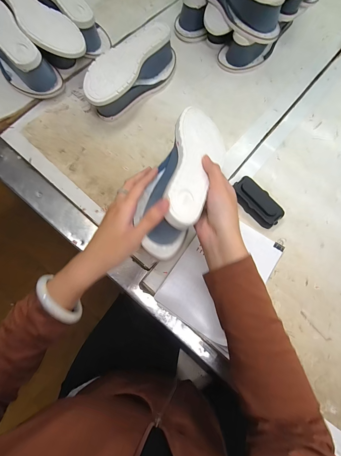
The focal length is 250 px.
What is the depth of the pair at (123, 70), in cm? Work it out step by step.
Endpoints: (85, 97), (170, 39)
Real size ≈ 22.4 cm
Apparent size = √((170 − 85)² + (97 − 39)²) = 103 px
Distance from the camera = focal length × real size / apparent size = 250 × 22.4 / 103 = 54.4 cm
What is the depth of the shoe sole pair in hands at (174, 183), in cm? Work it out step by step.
Endpoints: (211, 120), (148, 253)
Real size ≈ 21.9 cm
Apparent size = √((211 − 148)² + (253 − 120)²) = 147 px
Distance from the camera = focal length × real size / apparent size = 250 × 21.9 / 147 = 37.2 cm
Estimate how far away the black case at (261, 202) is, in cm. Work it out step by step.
Endpoints: (236, 182), (277, 223)
Real size ≈ 11.5 cm
Apparent size = √((277 − 236)² + (223 − 182)²) = 58 px
Distance from the camera = focal length × real size / apparent size = 250 × 11.5 / 58 = 49.6 cm
